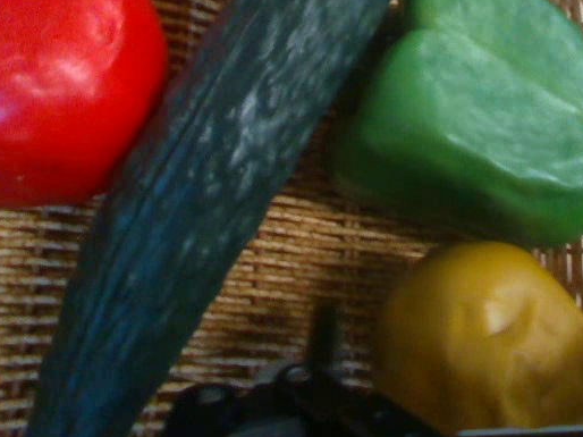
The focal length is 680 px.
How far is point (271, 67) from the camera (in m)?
0.161
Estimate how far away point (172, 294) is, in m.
0.168
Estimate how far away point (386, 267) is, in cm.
23.5
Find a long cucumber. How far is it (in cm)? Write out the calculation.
Position in the image: (203, 207)
Opposite edges: (132, 152), (256, 228)
Size in the image = sqrt((256 - 132)^2 + (228 - 152)^2) = 145 px
Actual size: about 3.6 cm
Depth = focal length * actual size / size in the image = 680 * 3.6 / 145 = 16.9 cm
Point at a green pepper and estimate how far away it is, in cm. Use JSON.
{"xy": [486, 104], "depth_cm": 17.8}
